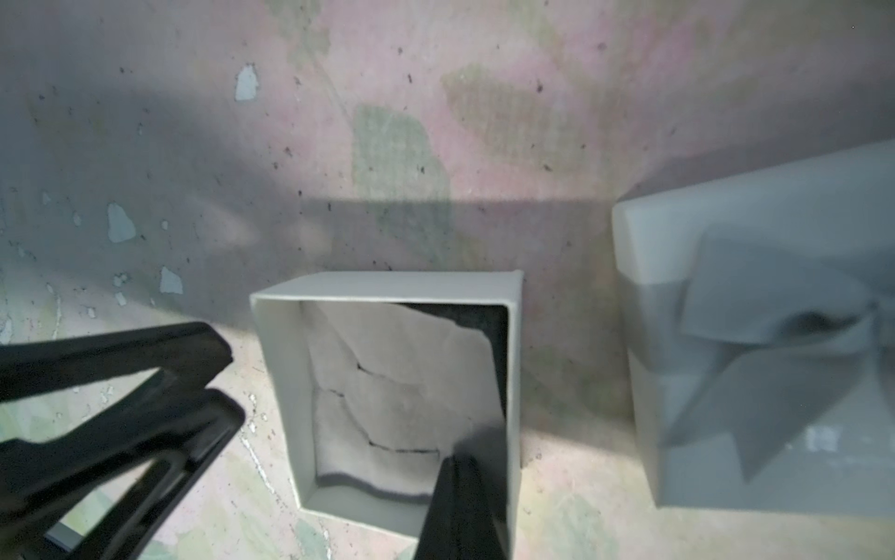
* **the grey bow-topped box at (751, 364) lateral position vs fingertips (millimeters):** right: 63
